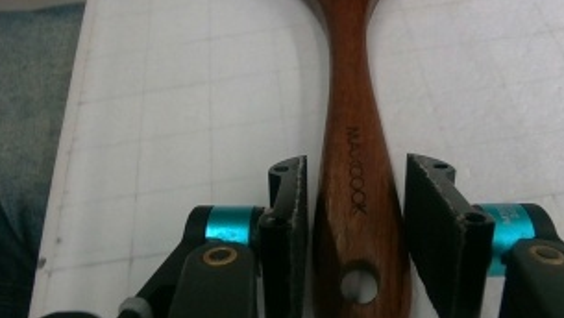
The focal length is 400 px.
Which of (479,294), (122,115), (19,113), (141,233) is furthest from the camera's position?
(19,113)

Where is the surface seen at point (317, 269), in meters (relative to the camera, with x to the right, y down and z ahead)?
(0.008, 0.024, 0.085)

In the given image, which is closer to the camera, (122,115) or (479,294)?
(479,294)

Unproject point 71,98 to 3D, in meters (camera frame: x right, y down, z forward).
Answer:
(-0.074, -0.021, 0.149)

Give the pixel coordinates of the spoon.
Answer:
(354, 139)

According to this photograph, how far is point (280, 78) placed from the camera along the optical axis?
5.50 inches

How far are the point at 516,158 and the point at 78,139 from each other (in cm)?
13.9

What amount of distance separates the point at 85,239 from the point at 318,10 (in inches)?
4.08

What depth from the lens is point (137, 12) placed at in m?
0.166

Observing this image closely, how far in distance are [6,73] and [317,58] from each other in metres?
0.207

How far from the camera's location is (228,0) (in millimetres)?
162

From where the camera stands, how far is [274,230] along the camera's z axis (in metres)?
0.068

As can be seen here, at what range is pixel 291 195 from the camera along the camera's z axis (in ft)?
0.255

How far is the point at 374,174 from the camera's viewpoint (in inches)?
3.58

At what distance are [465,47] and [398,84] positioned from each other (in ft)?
0.093

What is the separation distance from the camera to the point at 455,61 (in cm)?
13.2

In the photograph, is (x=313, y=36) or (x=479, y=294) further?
(x=313, y=36)

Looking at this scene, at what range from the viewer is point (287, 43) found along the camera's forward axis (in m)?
0.147
